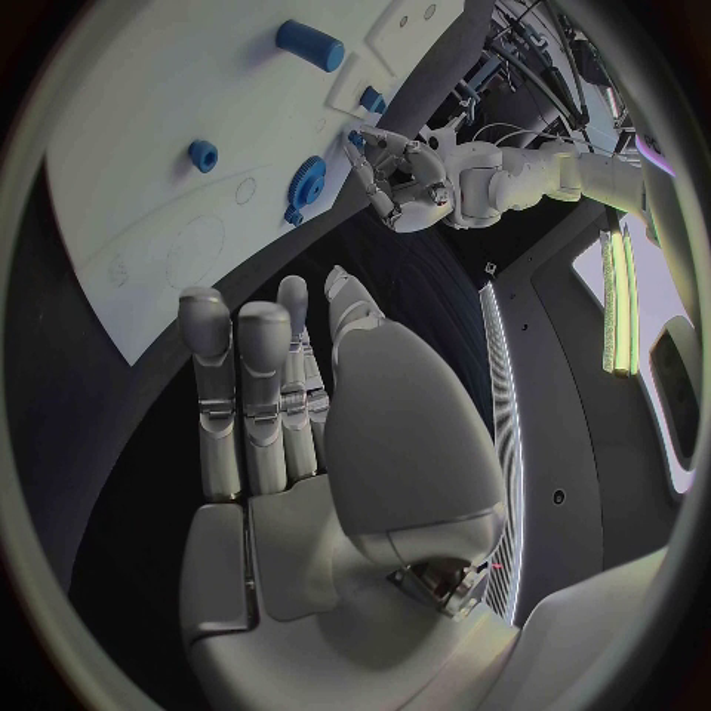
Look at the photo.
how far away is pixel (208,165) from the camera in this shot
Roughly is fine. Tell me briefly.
It's roughly 7 centimetres from the lens.
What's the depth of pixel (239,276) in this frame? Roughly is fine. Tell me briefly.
It's 26 centimetres away.
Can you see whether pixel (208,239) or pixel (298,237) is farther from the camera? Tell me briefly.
I think pixel (298,237).
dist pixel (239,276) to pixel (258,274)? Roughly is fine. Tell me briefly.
6 centimetres or so.
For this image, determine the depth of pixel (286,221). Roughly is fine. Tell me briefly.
I'd estimate 25 centimetres.
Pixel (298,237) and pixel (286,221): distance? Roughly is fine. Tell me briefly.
Estimated: 13 centimetres.
